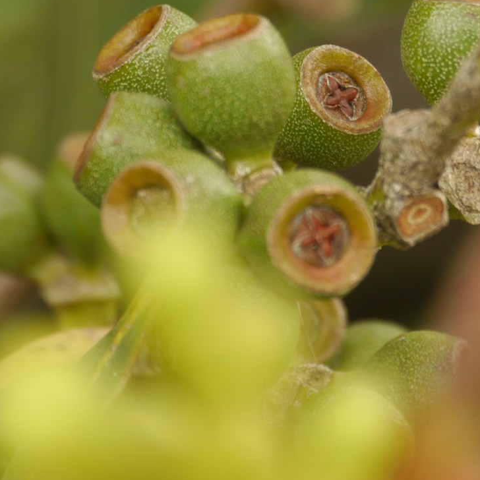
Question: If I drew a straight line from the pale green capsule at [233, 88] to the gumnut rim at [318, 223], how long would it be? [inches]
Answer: About 0.5 in

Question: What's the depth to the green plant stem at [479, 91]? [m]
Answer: About 0.108 m

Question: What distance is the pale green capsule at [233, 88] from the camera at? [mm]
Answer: About 120 mm

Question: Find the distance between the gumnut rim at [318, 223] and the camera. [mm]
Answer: About 115 mm

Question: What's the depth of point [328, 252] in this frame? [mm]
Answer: About 114 mm

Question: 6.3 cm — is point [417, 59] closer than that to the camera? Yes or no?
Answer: No

